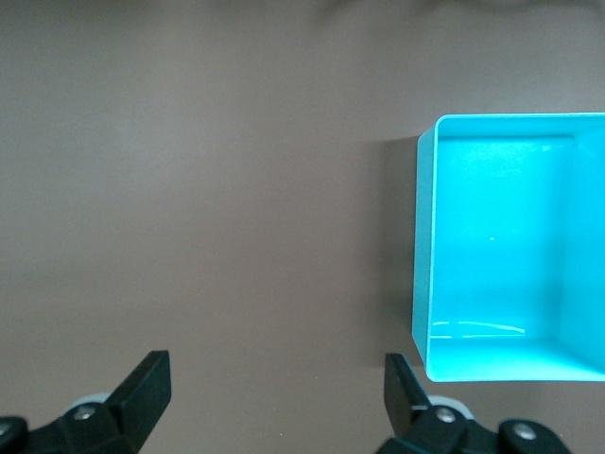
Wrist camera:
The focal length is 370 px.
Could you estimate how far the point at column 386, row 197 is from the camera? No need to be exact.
0.52 meters
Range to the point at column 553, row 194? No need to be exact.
0.51 meters
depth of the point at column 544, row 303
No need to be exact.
0.53 meters
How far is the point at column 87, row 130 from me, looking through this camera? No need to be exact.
0.51 meters
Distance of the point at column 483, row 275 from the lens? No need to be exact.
0.53 meters
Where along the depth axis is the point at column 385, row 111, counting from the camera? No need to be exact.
0.51 meters
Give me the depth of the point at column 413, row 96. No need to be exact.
0.50 meters
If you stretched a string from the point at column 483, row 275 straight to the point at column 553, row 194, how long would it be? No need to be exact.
0.15 meters
